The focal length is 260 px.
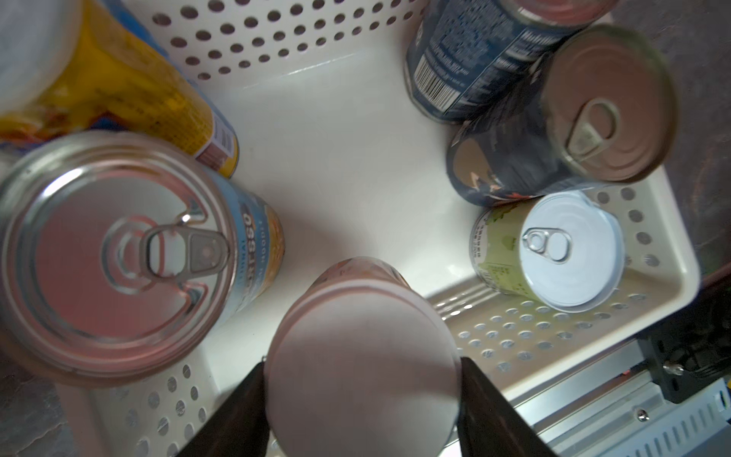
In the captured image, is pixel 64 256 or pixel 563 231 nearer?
pixel 64 256

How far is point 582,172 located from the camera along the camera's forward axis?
0.403 feet

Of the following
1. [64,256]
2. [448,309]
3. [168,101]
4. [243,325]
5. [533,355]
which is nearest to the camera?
[64,256]

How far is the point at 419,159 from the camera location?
223mm

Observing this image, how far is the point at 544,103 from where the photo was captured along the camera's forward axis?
0.123 metres

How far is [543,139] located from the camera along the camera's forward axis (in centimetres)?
12.7

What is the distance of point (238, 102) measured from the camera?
204 millimetres

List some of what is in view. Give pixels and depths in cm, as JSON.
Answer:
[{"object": "pull-tab can", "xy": [604, 106], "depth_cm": 12.6}, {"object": "orange-labelled can", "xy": [358, 356], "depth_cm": 8.1}, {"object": "yellow can", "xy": [130, 87], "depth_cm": 9.6}, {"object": "blue soup can", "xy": [114, 256], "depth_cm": 9.5}, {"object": "green-labelled can", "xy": [565, 253], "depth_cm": 17.0}, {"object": "dark blue can", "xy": [473, 67], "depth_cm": 15.8}]

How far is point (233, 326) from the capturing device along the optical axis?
0.199m

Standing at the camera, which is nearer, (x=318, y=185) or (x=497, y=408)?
(x=497, y=408)

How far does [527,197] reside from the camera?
0.170 meters

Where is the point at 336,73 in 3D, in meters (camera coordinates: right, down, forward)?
(-0.022, -0.120, 0.215)

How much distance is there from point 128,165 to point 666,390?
0.424 metres

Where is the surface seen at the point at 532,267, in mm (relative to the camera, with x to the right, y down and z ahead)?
(111, 25, 167)

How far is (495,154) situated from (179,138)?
18.1cm

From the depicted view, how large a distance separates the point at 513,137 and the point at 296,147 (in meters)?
0.154

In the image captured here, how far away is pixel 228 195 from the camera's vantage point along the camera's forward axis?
10.6 cm

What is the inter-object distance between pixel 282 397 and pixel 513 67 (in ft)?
0.617
